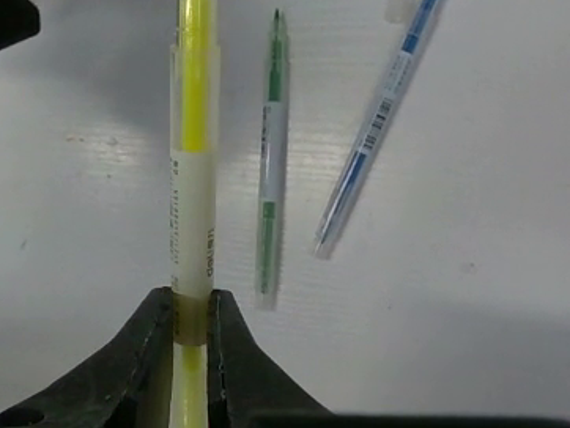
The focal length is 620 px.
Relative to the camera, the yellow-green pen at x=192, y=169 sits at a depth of 12cm.
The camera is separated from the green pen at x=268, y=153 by 30cm.
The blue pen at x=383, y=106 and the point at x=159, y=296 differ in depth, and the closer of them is the point at x=159, y=296.
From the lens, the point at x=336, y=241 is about 30cm away.
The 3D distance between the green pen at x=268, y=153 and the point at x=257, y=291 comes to 7cm.
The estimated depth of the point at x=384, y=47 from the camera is 29cm.
